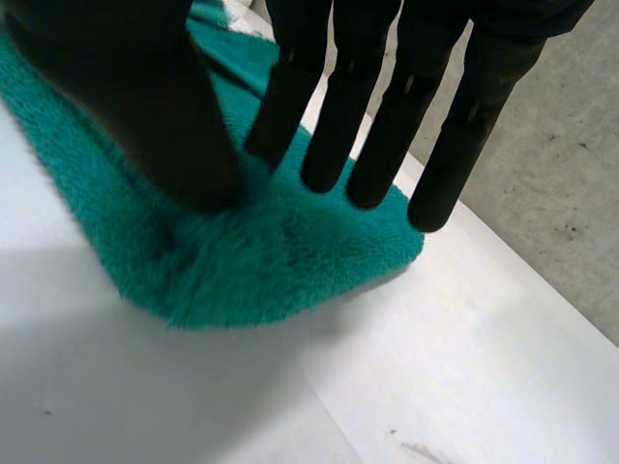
Tell me: point (431, 423) or point (544, 114), which is nearer the camera? Answer: point (431, 423)
is point (611, 131) closer than 110 cm to the camera
Write 1 for yes and 0 for no. Answer: 1
How far does point (504, 296) lie from the point of view of this shot, in centimetres? Answer: 35.7 cm
distance point (602, 415) and point (431, 423)
Report lengths in centimetres. Answer: 21.6 cm
Would you say point (602, 415) lies more than 70 cm from where the camera is? Write 1 for yes and 0 for no. Answer: 0
